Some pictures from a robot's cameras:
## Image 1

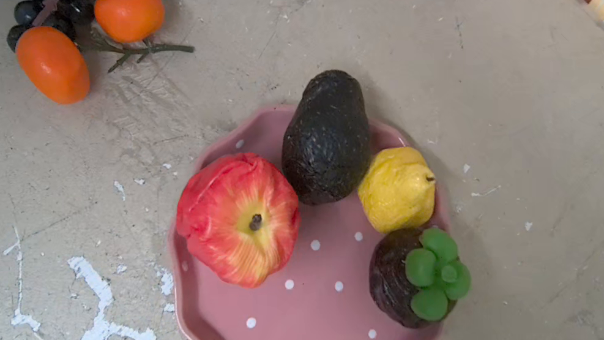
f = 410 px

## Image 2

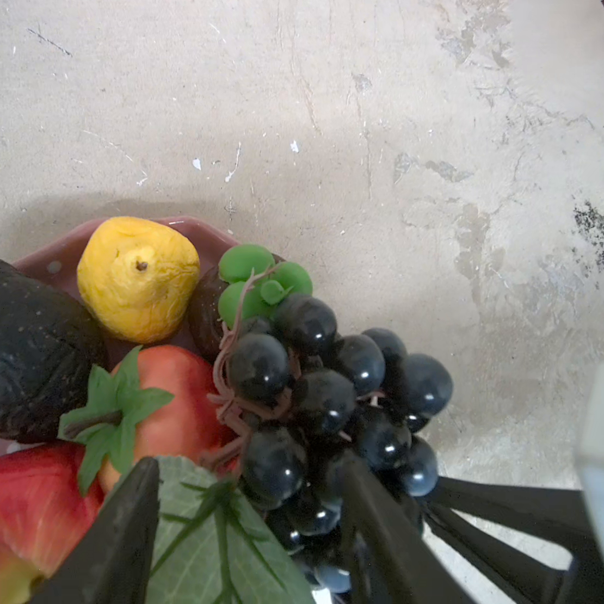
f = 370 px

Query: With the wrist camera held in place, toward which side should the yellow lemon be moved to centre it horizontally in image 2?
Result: right
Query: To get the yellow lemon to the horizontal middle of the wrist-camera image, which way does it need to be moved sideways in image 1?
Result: left
